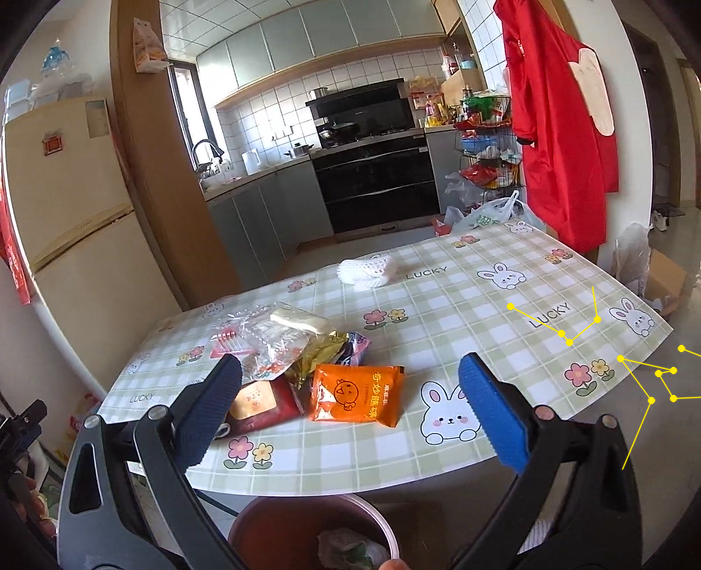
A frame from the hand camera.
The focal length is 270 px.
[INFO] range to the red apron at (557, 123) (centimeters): 48
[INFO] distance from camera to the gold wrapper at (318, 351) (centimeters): 37
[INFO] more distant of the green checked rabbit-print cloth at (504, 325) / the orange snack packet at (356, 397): green checked rabbit-print cloth
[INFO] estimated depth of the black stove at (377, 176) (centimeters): 201
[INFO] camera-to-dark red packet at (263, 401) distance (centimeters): 33
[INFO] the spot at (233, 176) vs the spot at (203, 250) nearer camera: spot at (203, 250)
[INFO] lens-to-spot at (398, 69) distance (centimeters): 194
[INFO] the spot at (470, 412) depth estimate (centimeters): 27
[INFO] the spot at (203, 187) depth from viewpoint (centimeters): 188
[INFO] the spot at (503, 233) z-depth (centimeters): 64
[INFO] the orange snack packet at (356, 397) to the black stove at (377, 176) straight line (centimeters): 196
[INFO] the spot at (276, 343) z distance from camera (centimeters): 37
